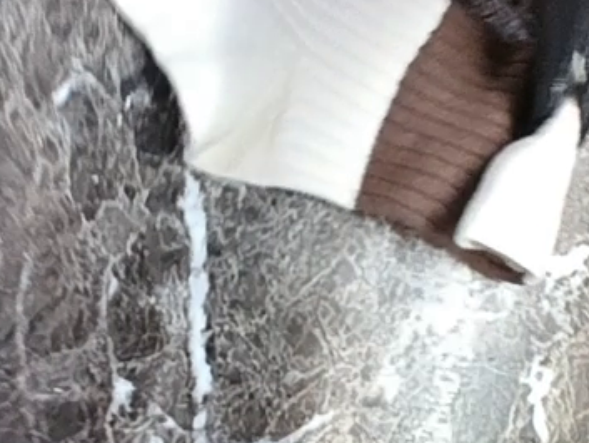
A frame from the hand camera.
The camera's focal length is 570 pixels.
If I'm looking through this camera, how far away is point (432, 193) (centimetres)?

Roughly 16.7cm from the viewpoint.

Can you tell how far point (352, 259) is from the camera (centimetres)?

It's about 17.3cm away.

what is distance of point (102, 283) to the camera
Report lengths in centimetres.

The depth is 16.5cm.

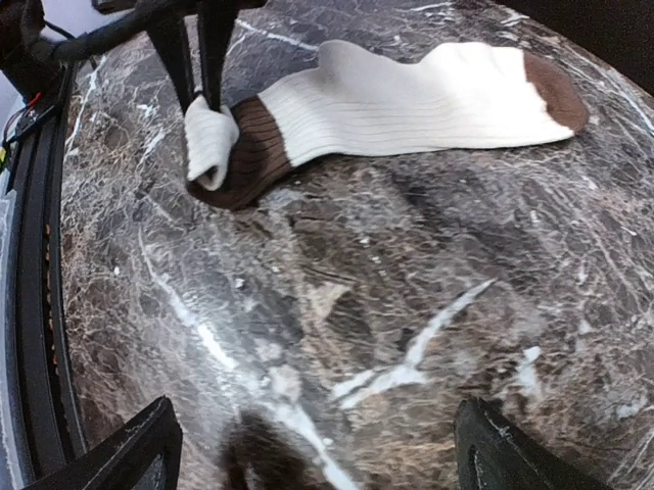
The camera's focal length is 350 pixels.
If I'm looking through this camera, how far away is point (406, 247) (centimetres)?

Roughly 13.2cm from the viewpoint.

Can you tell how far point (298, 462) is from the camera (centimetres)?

It's about 10.1cm away.

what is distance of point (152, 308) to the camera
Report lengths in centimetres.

The depth is 14.1cm.

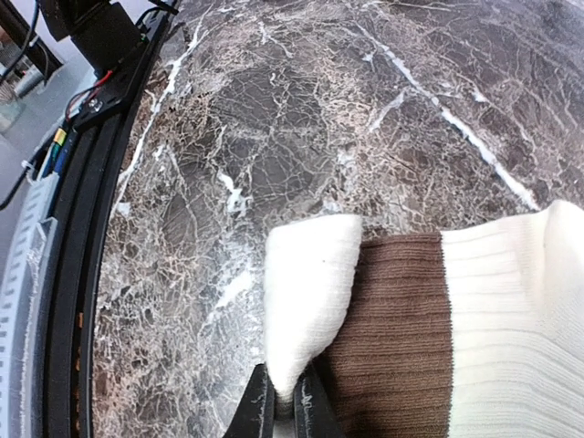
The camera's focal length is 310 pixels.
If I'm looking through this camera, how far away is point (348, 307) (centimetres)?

Roughly 9.6cm from the viewpoint.

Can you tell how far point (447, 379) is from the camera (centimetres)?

It's about 7.9cm away.

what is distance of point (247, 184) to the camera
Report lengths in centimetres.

The depth is 14.7cm.

